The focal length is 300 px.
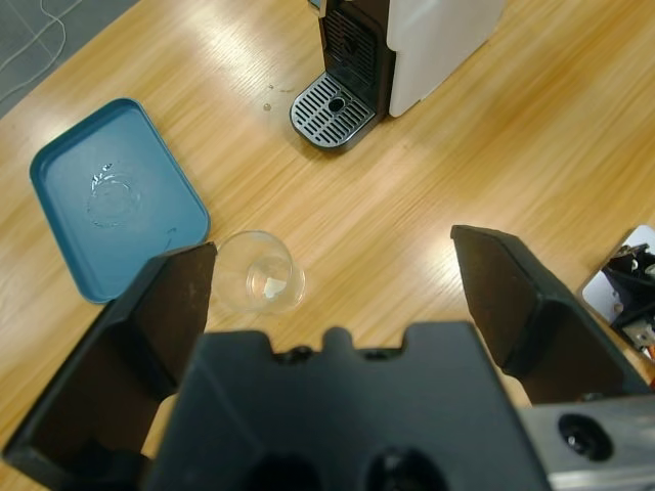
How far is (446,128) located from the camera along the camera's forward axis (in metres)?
0.36

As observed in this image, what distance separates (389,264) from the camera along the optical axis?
33.3 cm

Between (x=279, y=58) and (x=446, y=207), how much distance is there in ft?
0.95

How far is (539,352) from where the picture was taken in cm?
7.9

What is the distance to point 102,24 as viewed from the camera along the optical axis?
4.598ft

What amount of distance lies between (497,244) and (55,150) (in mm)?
529

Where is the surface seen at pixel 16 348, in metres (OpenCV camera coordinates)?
(-0.374, 0.098, 0.347)

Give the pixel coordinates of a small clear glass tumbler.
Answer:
[260,272]

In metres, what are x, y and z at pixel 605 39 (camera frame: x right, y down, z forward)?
(0.342, -0.285, 0.366)

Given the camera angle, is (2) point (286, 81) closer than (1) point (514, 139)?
No

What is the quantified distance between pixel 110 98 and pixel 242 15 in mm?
212

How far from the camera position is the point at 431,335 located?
56 millimetres

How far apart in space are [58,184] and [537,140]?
0.59 metres

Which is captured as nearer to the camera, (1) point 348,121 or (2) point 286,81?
(1) point 348,121

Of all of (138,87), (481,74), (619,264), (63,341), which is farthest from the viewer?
(138,87)

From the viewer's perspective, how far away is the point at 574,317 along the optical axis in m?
0.07

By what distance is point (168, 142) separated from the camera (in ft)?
1.26

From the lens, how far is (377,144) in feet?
1.19
